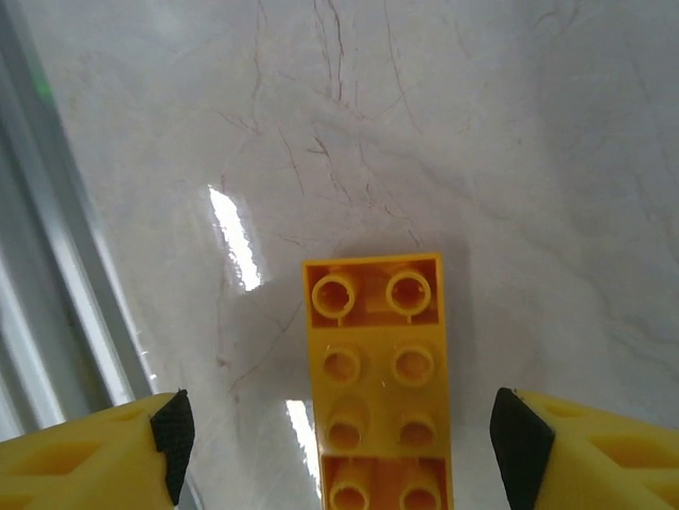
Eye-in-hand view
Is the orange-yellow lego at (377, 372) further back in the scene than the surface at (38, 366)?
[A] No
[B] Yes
A
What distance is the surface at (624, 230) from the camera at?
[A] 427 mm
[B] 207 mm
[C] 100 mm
C
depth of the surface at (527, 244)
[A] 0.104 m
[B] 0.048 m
A
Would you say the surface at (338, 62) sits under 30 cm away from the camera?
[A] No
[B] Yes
B
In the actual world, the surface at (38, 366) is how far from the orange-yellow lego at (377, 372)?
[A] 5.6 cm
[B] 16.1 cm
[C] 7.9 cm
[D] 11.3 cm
D
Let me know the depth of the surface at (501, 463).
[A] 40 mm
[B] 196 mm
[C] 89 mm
C
